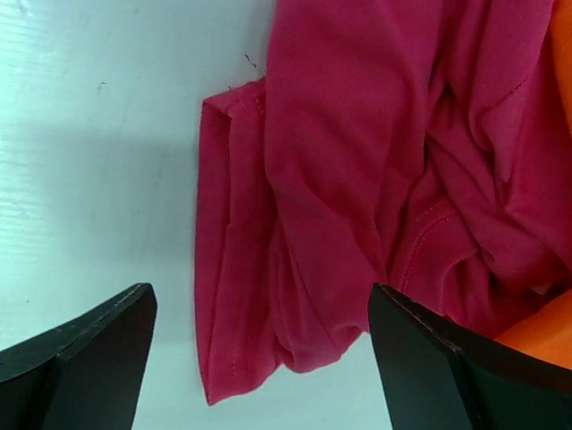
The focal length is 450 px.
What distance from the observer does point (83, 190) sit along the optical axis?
0.512ft

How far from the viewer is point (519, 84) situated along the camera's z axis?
0.150 m

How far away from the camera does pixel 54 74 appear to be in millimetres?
138

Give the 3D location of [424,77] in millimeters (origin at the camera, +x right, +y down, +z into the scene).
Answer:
(50, -49, 165)

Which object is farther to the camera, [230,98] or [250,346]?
[250,346]

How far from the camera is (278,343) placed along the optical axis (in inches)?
8.18

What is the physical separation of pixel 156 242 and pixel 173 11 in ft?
0.276

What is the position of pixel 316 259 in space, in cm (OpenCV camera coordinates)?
(1.1, 1.7, 17.0)

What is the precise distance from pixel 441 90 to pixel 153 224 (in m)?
0.121

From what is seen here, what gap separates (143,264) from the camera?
0.177m

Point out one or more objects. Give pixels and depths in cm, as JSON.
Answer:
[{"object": "crumpled crimson shirt", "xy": [375, 152], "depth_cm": 17.0}]

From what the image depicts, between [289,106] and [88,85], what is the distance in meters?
0.068

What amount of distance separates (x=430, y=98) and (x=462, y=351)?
11.1cm

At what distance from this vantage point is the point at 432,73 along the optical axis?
0.559ft

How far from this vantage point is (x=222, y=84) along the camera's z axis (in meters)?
0.162

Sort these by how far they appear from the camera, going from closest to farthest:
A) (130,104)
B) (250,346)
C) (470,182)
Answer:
(130,104)
(470,182)
(250,346)

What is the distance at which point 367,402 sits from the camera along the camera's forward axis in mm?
272

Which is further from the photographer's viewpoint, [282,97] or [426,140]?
[426,140]
